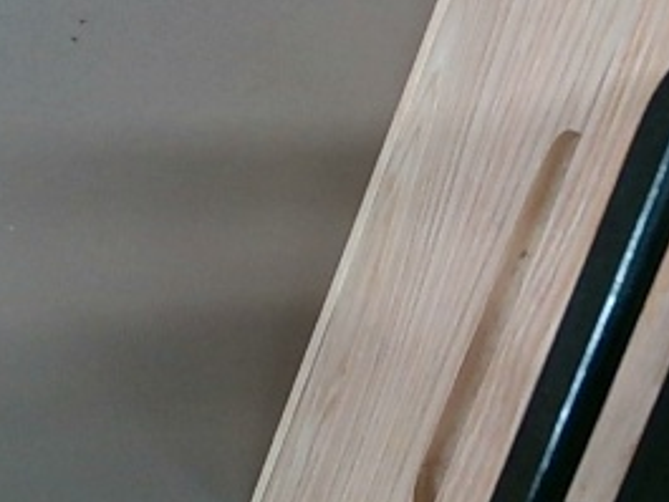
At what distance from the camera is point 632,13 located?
0.250m

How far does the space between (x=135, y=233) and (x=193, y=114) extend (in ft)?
0.182

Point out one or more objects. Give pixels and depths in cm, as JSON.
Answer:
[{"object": "black bar handle", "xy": [599, 319], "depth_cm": 16.2}]

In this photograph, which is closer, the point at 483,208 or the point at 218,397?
the point at 483,208

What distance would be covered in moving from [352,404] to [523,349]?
127mm

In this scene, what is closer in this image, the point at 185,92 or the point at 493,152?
the point at 493,152

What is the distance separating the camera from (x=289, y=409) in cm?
44.2

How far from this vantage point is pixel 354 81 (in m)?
0.407

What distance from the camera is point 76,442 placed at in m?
0.433

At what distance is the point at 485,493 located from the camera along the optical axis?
0.847 ft

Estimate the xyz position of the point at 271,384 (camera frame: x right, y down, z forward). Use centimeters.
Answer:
(-2.8, 5.9, 44.5)

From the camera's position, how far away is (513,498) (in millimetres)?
173

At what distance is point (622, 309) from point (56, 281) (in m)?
0.294

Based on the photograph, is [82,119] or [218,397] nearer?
[82,119]

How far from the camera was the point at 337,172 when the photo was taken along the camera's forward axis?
0.418m

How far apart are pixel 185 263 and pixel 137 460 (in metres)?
0.094

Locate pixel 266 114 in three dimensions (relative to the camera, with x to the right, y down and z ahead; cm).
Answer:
(-2.8, -5.7, 40.3)

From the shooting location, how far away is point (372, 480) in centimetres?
33.5
